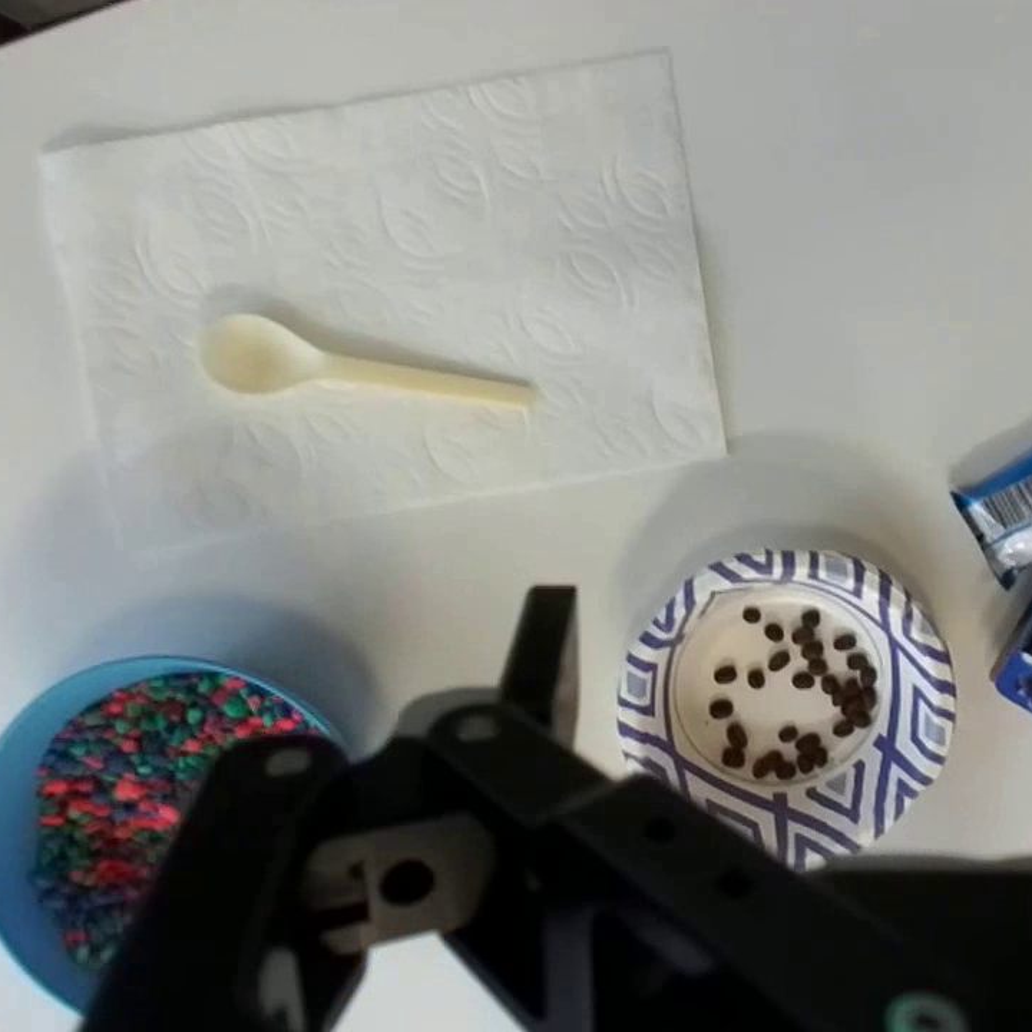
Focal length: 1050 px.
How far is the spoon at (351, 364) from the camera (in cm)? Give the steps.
True span: about 14.5 cm
Opposite edges: (200, 349), (521, 381)
Apparent span = sqrt((521 - 200)^2 + (381 - 349)^2) = 323 px
Distance from the camera = focal length * true span / apparent span = 1050 * 14.5 / 323 = 47.1 cm
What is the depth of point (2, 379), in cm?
48.4
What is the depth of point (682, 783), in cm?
48.7
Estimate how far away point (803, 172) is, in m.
0.466
